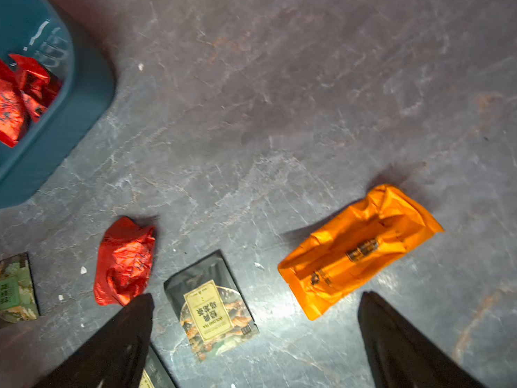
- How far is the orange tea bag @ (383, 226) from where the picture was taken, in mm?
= 202
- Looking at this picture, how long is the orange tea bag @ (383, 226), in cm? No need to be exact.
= 12
